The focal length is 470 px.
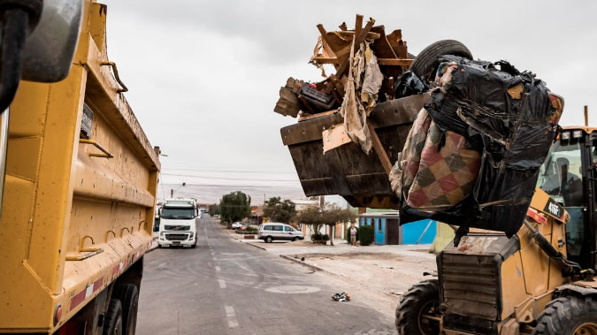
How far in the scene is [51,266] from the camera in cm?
194

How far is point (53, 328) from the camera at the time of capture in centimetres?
193

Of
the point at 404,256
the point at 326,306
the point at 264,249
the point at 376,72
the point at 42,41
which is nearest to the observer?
the point at 42,41

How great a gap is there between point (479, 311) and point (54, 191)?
4.02 m

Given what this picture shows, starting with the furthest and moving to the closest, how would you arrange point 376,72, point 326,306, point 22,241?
point 326,306
point 376,72
point 22,241

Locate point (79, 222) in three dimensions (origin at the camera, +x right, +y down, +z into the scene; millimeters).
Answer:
(-1170, 293, 2553)

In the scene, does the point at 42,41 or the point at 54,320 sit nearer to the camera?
the point at 42,41

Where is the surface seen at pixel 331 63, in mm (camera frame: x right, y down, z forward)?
(355, -1122, 5038)

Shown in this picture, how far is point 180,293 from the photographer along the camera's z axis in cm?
1083

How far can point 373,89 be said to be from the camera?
4505mm

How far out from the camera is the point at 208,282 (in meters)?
12.8

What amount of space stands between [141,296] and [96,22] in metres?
8.94

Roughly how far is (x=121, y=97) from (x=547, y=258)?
14.6ft

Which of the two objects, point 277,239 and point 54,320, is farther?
point 277,239

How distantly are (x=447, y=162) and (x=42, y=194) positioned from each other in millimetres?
2541

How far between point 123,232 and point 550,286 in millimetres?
4370

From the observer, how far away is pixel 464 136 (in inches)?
130

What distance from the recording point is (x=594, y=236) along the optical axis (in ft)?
17.7

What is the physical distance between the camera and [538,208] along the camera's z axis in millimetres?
4831

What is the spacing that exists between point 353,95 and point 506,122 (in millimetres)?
1608

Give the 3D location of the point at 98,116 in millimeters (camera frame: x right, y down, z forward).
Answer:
(-1252, -322, 2994)

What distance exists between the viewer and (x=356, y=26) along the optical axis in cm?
467

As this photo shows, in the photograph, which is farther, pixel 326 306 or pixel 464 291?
pixel 326 306
